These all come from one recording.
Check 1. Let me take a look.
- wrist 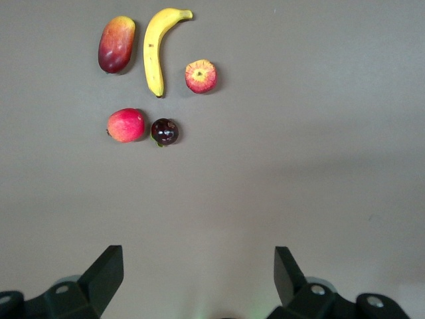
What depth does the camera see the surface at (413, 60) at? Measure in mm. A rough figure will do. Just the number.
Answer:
546
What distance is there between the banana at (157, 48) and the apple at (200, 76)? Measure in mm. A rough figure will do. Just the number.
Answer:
117
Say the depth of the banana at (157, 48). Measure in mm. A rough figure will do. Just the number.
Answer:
547
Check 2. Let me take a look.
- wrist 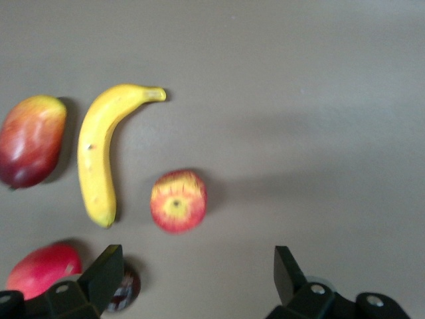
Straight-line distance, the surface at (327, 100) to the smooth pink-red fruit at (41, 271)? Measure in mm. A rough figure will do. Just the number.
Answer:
411
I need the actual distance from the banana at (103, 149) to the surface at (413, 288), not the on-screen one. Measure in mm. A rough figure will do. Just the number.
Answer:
462
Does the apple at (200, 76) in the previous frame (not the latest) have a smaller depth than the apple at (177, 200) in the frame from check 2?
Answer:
no
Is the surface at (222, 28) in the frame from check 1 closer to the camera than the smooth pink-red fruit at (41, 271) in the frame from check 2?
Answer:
no
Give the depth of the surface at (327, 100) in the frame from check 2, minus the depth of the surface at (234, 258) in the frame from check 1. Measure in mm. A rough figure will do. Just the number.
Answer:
-333
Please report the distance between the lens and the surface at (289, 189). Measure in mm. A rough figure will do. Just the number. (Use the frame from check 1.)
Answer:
621
